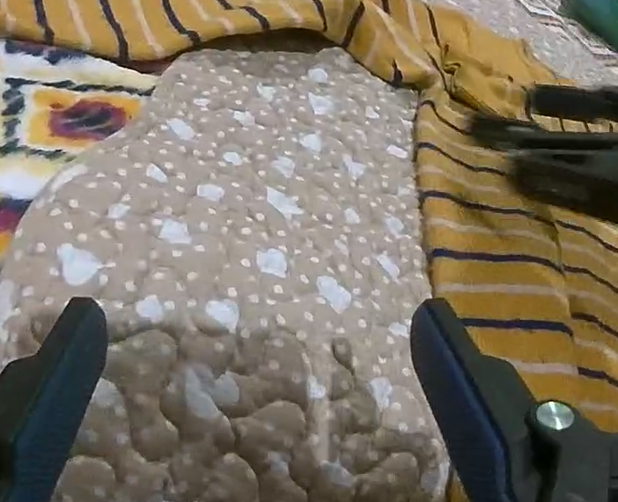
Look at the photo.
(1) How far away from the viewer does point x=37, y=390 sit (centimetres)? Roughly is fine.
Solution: Approx. 8 cm.
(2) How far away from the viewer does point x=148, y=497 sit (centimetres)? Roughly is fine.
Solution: Approx. 15 cm.
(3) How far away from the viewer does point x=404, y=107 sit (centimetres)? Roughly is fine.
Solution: Approx. 34 cm.
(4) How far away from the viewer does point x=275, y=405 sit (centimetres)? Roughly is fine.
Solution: Approx. 17 cm.
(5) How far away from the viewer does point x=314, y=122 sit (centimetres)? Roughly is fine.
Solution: Approx. 29 cm.
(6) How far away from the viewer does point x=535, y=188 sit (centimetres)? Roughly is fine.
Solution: Approx. 21 cm.
